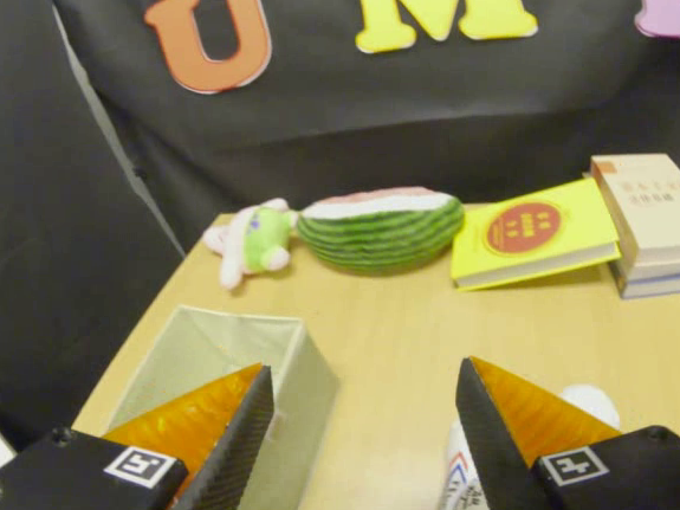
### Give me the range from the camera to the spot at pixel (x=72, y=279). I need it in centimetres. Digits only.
89.9

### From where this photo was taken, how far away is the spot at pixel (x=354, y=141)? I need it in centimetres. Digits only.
77.8

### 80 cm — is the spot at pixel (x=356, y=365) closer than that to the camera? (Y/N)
Y

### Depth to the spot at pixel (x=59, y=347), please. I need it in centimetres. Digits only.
87.5

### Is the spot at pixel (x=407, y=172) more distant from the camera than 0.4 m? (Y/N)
Y

